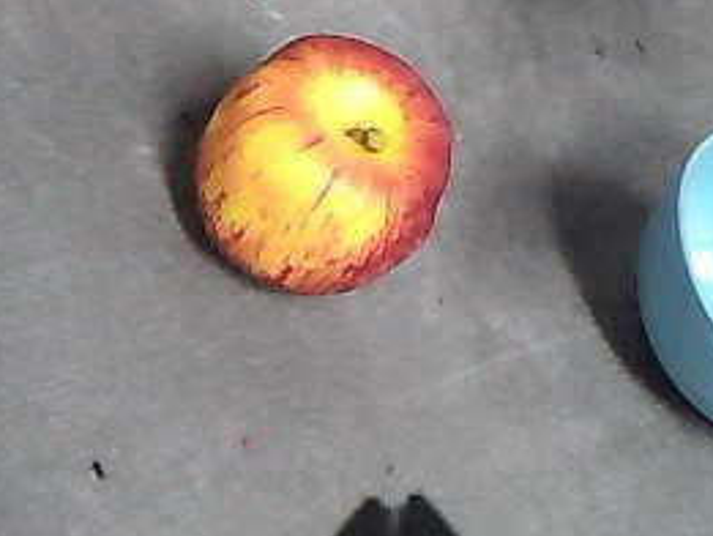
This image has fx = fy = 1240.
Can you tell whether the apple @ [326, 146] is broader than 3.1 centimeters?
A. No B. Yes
B. Yes
